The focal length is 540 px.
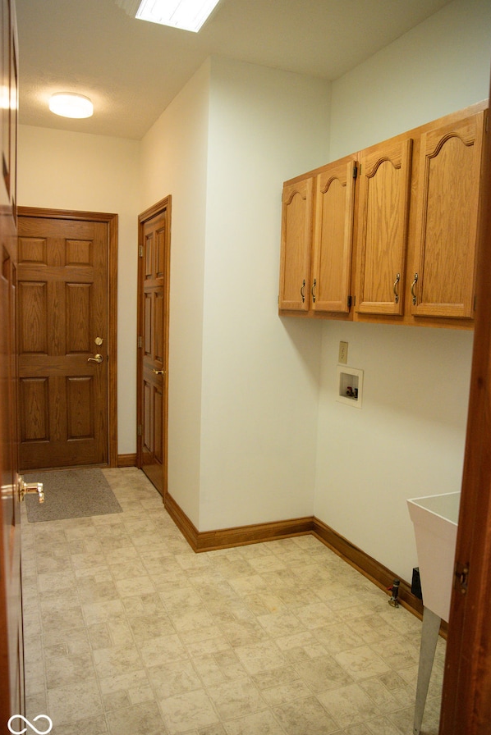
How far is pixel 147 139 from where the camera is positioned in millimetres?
4372

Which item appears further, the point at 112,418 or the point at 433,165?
the point at 112,418

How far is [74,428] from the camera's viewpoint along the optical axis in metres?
4.65

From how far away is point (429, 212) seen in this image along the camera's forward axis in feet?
6.72

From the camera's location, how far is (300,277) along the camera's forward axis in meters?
2.97

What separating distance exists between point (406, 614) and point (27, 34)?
3.50 m

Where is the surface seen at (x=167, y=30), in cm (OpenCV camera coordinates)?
(-39, -167, 268)

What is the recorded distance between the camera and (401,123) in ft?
8.70

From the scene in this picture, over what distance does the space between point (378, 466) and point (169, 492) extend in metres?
1.57

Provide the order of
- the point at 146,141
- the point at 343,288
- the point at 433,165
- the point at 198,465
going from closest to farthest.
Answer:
the point at 433,165 < the point at 343,288 < the point at 198,465 < the point at 146,141

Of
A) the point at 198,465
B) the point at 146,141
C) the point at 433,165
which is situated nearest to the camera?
the point at 433,165

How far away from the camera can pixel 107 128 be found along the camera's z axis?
431 centimetres

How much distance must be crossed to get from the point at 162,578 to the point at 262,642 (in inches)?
29.0

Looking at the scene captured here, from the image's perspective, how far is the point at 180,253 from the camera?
137 inches

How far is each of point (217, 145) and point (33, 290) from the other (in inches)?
86.6

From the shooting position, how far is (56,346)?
4.53 m

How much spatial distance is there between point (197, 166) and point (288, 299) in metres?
0.95

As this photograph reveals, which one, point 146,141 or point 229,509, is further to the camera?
point 146,141

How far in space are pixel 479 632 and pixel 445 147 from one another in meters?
1.67

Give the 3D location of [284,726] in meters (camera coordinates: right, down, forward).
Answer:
(0.14, 1.25, 1.88)

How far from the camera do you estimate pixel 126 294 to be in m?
4.73

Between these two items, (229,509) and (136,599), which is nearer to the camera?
(136,599)

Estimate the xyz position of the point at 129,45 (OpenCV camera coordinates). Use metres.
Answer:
(-0.62, -1.71, 2.87)
